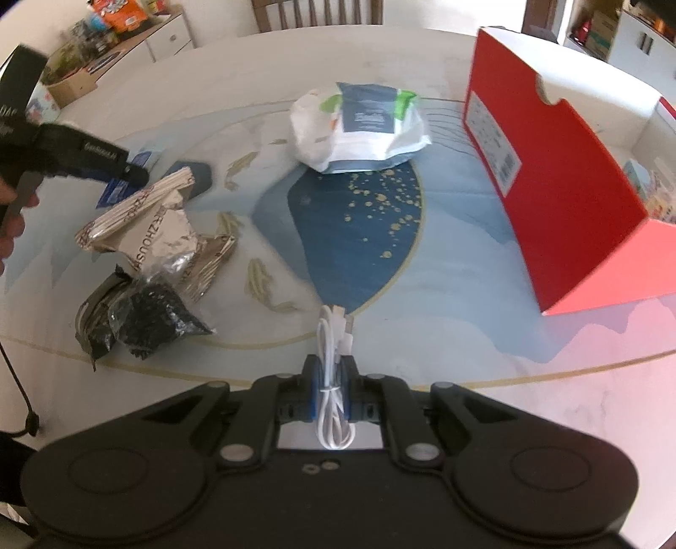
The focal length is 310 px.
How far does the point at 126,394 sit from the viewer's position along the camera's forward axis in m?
0.18

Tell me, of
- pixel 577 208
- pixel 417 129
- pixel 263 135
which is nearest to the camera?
pixel 577 208

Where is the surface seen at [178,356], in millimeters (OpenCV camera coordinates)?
(-101, 44, 188)

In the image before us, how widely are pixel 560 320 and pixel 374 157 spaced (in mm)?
186

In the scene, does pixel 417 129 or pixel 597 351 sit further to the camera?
pixel 417 129

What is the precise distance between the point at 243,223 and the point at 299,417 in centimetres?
17.1

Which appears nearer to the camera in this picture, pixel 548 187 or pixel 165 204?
pixel 548 187

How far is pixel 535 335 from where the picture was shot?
0.17 m

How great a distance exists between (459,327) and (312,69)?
0.37 meters

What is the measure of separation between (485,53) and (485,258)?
6.70 inches

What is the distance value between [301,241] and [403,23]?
117.6 cm

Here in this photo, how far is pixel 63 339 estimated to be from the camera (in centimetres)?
20.2

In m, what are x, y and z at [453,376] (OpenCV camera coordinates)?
(0.071, 0.050, 0.169)

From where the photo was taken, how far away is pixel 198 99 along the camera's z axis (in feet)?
1.11

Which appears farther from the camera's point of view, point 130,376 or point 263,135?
point 263,135

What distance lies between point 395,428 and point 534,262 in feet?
0.58

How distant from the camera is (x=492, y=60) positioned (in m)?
0.17

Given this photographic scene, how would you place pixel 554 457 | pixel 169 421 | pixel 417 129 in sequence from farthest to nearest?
pixel 417 129, pixel 169 421, pixel 554 457

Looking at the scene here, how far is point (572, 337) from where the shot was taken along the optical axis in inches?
6.63

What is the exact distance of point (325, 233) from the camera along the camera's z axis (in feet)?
0.72

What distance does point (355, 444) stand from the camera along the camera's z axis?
0.485 feet

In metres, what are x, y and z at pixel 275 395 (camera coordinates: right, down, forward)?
(-0.016, 0.029, 0.083)

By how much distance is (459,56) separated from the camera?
0.35 metres
